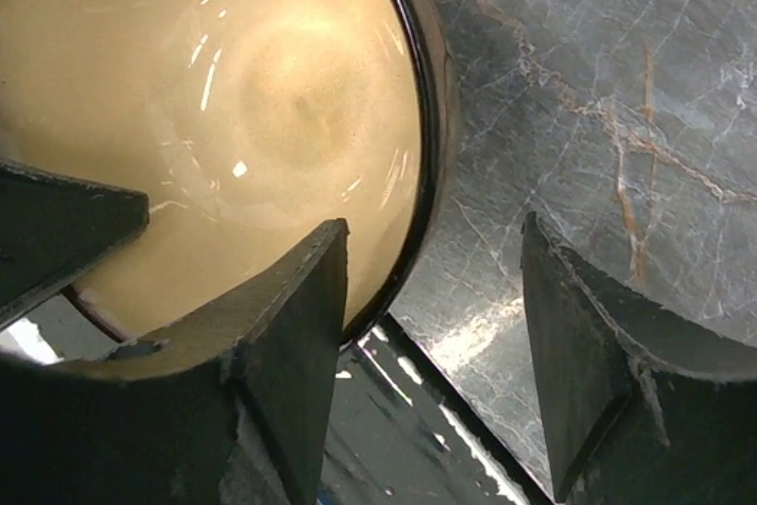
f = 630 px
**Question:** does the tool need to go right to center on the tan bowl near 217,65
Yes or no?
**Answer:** no

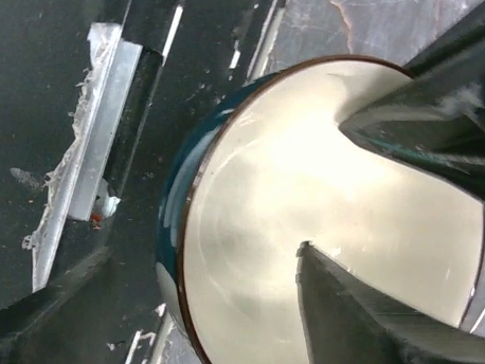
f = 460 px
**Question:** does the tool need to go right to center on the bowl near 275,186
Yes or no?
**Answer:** yes

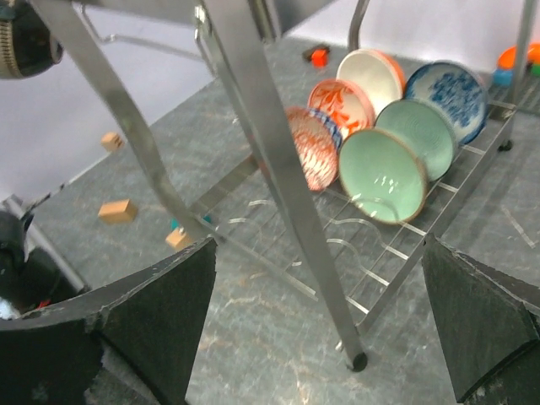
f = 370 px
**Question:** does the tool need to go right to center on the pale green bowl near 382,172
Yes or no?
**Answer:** yes

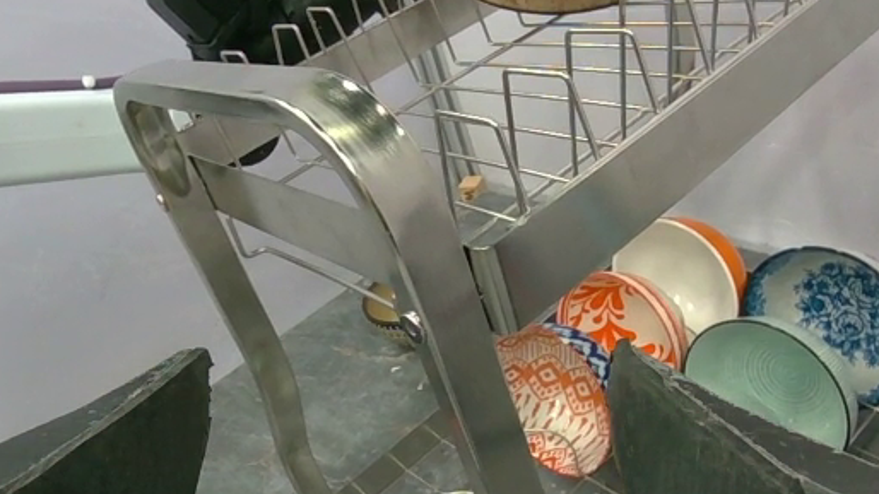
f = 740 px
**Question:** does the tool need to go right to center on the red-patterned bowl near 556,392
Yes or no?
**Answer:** yes

